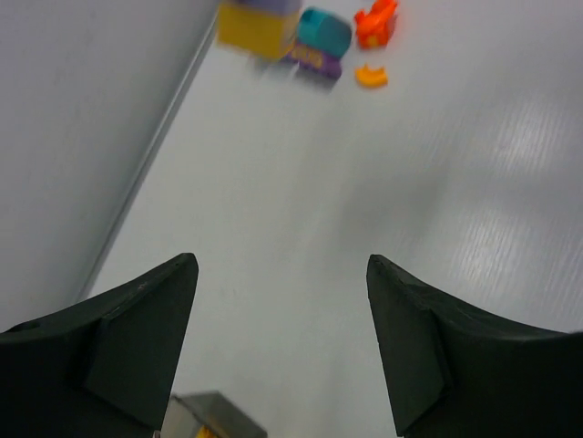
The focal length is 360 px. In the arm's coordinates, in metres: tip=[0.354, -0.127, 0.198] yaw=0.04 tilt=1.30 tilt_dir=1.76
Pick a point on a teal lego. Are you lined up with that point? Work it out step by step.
Teal lego: at (322, 31)
Spot straight below the gripper: (394, 315)
Gap right in the image ≈ -0.028 m
Gap up in the image ≈ 0.291 m
Image right, in the arm's axes = (cos(yaw), sin(yaw)) = (cos(0.04), sin(0.04)) = (0.999, 0.040)
Image up, in the arm's axes = (-sin(yaw), cos(yaw)) = (-0.040, 0.999)
Move = gap right × image right + gap up × image up = -0.028 × (0.999, 0.040) + 0.291 × (-0.040, 0.999) = (-0.040, 0.290) m
Goal = tip + move = (0.354, -0.127) + (-0.040, 0.290) = (0.314, 0.163) m
Length of the move = √((-0.040)² + 0.290²) = 0.293 m
Lined up (within 0.02 m)? 0.293 ≥ 0.02, so no
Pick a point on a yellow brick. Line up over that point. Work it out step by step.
Yellow brick: at (251, 29)
Spot straight below the gripper: (394, 315)
Gap right in the image ≈ 0.000 m
Gap up in the image ≈ 0.106 m
Image right, in the arm's axes = (cos(yaw), sin(yaw)) = (cos(0.04), sin(0.04)) = (0.999, 0.040)
Image up, in the arm's axes = (-sin(yaw), cos(yaw)) = (-0.040, 0.999)
Move = gap right × image right + gap up × image up = 0.000 × (0.999, 0.040) + 0.106 × (-0.040, 0.999) = (-0.004, 0.106) m
Goal = tip + move = (0.354, -0.127) + (-0.004, 0.106) = (0.350, -0.021) m
Length of the move = √((-0.004)² + 0.106²) = 0.106 m
Lined up already (within 0.02 m)? 0.106 ≥ 0.02, so no
